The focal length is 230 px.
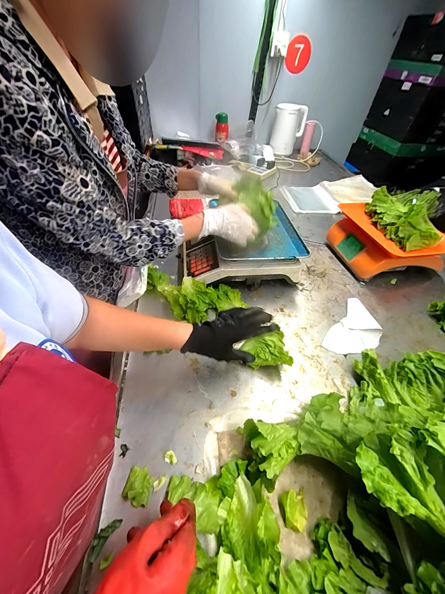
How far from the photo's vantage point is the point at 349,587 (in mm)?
270

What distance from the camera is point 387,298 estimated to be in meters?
0.65

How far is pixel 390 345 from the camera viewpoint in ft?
1.79

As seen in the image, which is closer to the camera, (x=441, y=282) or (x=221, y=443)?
(x=221, y=443)

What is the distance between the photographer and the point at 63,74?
314 millimetres

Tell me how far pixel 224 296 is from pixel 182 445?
0.34m

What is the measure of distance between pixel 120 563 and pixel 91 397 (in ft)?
0.46

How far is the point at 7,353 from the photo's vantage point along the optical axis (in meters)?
0.17

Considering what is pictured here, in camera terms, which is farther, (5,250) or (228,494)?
(228,494)

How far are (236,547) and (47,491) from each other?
10.05 inches

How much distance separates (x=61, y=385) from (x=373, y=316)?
0.65m

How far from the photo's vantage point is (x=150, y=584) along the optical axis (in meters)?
0.19

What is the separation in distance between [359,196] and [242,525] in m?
1.25

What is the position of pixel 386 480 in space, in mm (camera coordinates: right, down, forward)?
(185, 206, 263)

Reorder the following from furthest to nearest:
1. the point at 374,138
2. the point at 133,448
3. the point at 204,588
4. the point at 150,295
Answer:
the point at 374,138, the point at 150,295, the point at 133,448, the point at 204,588

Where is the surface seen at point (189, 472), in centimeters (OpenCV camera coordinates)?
(-5.2, 27.0, 36.0)

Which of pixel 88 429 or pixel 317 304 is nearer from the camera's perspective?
pixel 88 429

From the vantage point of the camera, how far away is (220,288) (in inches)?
24.48

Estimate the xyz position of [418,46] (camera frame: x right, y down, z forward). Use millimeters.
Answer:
(880, -1123, 1044)

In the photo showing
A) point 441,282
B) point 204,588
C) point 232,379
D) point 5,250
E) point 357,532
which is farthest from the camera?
point 441,282

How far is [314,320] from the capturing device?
23.10 inches

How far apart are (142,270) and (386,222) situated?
680mm

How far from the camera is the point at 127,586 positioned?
0.626 feet
